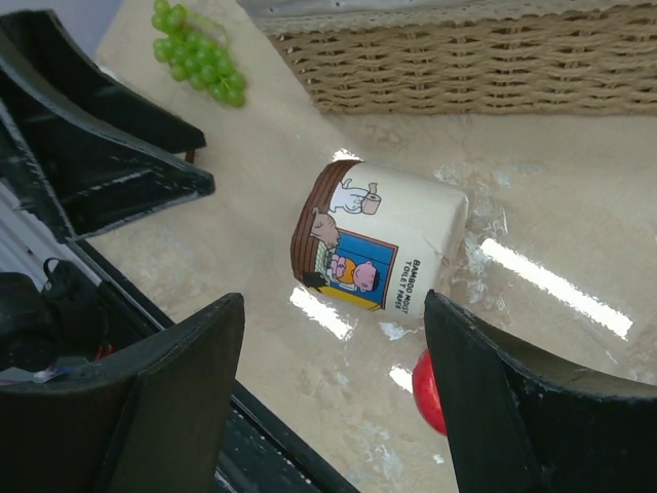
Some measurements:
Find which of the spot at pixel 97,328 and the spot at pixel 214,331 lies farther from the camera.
The spot at pixel 97,328

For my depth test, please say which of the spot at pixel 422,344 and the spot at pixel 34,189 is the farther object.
The spot at pixel 422,344

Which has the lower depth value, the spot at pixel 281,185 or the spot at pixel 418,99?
The spot at pixel 418,99

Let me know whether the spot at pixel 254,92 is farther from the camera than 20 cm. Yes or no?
Yes

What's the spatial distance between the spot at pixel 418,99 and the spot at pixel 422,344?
22.2 cm

